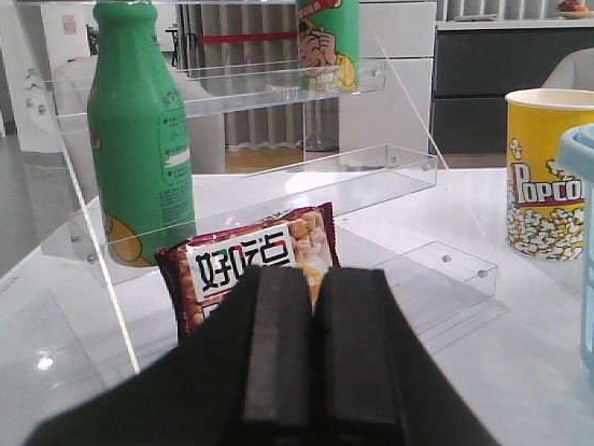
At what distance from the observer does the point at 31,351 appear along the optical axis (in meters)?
0.474

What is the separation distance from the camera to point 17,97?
0.462 m

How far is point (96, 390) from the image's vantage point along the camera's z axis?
42.5 centimetres

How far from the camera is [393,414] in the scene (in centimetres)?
7.3

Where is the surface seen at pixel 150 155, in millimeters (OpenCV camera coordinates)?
(-100, -46, 361)

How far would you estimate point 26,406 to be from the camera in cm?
41.2

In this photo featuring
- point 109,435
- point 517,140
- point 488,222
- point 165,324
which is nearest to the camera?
point 109,435

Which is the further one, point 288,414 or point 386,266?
point 386,266

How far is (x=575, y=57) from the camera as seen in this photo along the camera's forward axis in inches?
61.96

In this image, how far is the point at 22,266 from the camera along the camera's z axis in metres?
0.626

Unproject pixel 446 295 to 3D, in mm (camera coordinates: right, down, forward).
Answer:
(149, 73, 531)

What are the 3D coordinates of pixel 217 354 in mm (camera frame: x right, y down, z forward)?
(-12, 20, 83)

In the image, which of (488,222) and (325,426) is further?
(488,222)

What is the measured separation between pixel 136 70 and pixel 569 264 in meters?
0.492

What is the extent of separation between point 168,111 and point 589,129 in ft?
0.977

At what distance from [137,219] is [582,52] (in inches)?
64.75

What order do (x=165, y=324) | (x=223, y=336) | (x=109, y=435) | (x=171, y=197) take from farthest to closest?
(x=165, y=324)
(x=171, y=197)
(x=223, y=336)
(x=109, y=435)

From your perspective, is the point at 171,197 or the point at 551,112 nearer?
the point at 171,197

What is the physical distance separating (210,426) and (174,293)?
0.298 metres

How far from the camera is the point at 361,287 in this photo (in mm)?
107

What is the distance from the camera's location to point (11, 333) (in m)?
0.501

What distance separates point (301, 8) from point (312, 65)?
5.7 centimetres

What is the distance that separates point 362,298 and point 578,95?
599 millimetres
